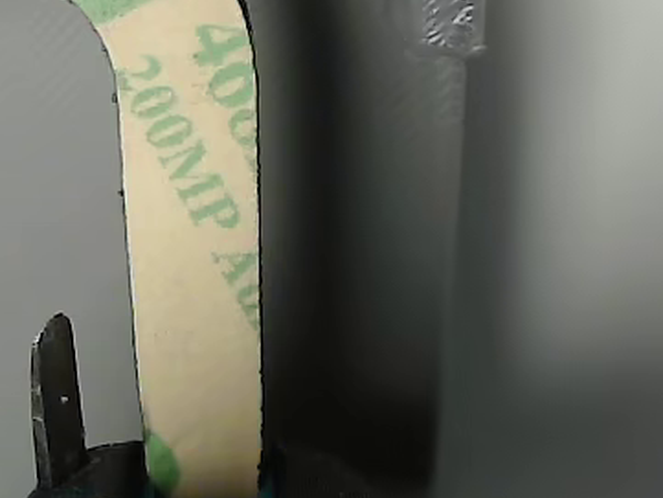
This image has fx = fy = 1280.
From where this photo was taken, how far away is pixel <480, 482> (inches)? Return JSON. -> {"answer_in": 8.6}
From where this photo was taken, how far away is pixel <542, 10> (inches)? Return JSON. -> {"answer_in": 7.0}
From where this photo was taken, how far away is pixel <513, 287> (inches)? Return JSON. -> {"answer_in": 7.9}
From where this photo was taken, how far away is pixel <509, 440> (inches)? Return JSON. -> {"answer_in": 8.4}
